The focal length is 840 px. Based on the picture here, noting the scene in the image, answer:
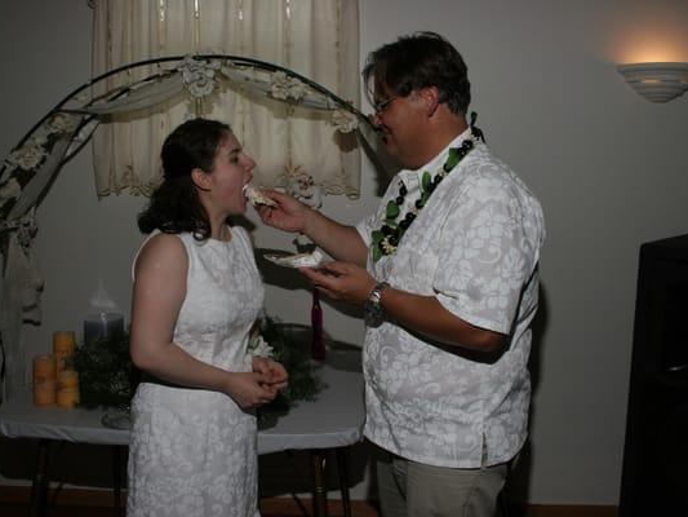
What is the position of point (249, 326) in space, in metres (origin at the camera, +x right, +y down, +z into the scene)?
(-0.25, 0.18, 2.23)

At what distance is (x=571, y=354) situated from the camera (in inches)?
136

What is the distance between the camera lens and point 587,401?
3.48 metres

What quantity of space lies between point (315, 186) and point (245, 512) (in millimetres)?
1403

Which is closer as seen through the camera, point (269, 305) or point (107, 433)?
point (107, 433)

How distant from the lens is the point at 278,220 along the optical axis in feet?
8.22

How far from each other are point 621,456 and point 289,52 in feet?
7.06

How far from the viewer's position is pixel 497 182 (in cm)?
182

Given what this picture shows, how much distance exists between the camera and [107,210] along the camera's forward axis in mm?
3454

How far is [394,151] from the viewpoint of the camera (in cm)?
207

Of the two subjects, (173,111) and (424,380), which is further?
(173,111)

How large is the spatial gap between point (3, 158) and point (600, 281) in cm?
251

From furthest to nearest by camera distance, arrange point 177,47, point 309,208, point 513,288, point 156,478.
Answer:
point 177,47, point 309,208, point 156,478, point 513,288

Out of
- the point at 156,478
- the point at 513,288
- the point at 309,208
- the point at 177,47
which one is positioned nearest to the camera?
the point at 513,288

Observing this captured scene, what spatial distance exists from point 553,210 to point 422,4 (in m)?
0.97

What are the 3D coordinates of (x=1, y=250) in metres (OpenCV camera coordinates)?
(-1.44, -0.04, 3.53)

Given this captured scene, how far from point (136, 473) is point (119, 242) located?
1.52 m

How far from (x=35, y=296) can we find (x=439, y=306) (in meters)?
2.20

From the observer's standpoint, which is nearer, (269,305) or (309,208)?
(309,208)

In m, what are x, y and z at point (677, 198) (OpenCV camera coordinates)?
(1.34, -0.24, 3.36)

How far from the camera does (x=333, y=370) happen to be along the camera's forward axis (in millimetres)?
3264

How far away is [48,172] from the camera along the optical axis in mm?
3266

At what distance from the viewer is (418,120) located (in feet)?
6.44
